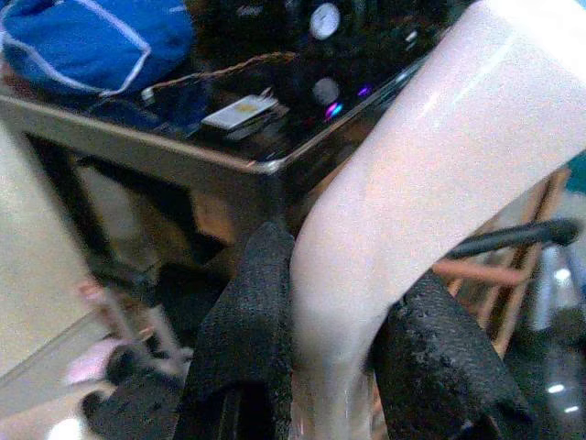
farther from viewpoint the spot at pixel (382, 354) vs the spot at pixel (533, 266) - the spot at pixel (533, 266)
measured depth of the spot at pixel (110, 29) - 0.540 metres
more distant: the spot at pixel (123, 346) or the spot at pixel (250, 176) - the spot at pixel (123, 346)
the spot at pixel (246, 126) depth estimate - 0.444 metres
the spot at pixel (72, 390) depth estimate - 0.920 metres
